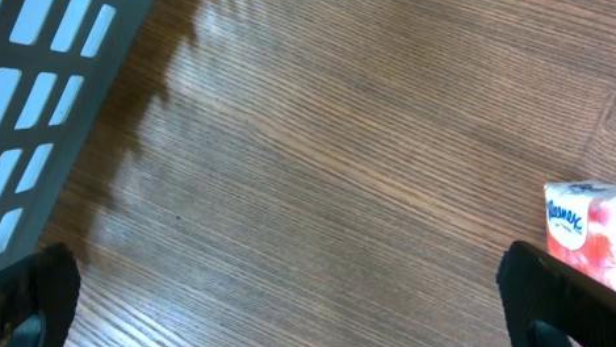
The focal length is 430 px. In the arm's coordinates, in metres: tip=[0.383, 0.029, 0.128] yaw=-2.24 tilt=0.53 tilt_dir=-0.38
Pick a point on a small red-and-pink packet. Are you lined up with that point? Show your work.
Small red-and-pink packet: pixel (615, 225)
Spot straight below the gripper: (332, 191)
Offset right in the picture ~ 0.113 m
Offset up in the picture ~ -0.004 m
Picture right, in the arm's axes = (cos(yaw), sin(yaw)) = (cos(-2.24), sin(-2.24)) = (-0.620, -0.784)
Picture up, in the arm's axes = (-sin(yaw), cos(yaw)) = (0.784, -0.620)
Move = offset right * picture right + offset up * picture up = 0.113 * (-0.620, -0.784) + (-0.004) * (0.784, -0.620) = (-0.073, -0.086) m
Target = tip + move = (0.383, 0.029) + (-0.073, -0.086) = (0.310, -0.057) m
Length of the move = sqrt((-0.073)**2 + (-0.086)**2) = 0.113 m
Lined up (within 0.02 m)? 0.113 >= 0.02, so no
